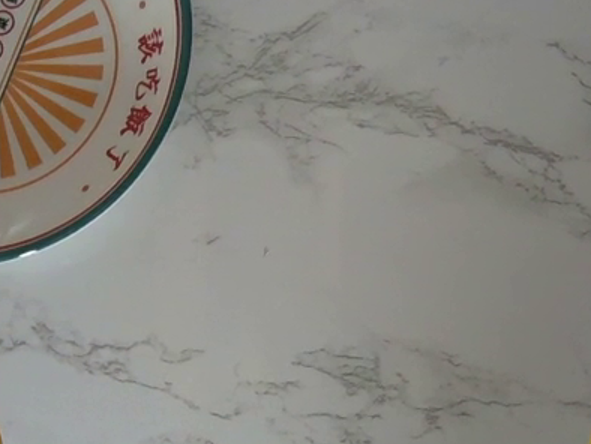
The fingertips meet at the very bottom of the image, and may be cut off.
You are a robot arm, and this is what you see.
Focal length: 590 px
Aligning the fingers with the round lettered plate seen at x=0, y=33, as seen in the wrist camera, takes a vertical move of 2.5 centimetres up.
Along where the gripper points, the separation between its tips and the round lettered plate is 22.2 centimetres.
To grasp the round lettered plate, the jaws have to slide left.
